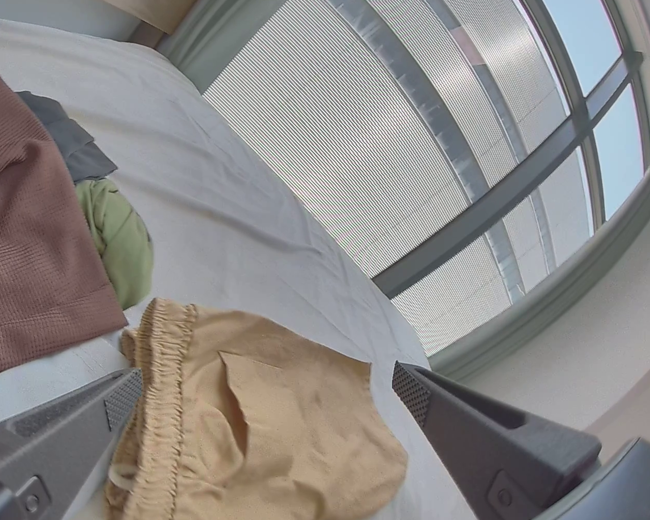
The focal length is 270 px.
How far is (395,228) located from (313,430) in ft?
3.982

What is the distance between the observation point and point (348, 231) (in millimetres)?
1369

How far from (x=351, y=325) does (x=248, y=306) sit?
1.268ft

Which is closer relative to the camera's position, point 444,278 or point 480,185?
point 480,185

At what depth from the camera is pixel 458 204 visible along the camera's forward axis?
141.0 cm

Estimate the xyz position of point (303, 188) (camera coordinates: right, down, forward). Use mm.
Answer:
(-91, -328, 1207)

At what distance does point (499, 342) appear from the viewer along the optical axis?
1738mm

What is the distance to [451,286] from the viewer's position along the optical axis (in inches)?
61.85

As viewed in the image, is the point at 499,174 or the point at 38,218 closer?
the point at 38,218

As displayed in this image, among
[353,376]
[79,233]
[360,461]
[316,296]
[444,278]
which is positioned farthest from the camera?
[444,278]

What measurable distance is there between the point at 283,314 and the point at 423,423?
36.9cm

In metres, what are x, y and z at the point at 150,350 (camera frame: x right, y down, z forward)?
(-0.107, 0.060, 0.142)

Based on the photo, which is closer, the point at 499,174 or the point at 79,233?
the point at 79,233

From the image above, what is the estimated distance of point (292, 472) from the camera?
0.774 feet

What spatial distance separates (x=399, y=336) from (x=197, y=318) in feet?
3.570

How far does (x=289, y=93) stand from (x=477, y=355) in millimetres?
1952

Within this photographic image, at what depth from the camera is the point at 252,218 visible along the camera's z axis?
1.786ft

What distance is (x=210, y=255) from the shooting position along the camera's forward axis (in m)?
0.352

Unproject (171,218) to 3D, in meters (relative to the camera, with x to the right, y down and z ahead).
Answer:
(-0.205, -0.054, 0.320)

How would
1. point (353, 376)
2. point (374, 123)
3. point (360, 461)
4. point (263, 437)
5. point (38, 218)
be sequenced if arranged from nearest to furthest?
point (38, 218)
point (263, 437)
point (360, 461)
point (353, 376)
point (374, 123)

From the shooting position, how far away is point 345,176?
1.213 meters

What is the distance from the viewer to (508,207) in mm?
1322

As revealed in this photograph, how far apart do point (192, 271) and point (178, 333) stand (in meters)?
0.162
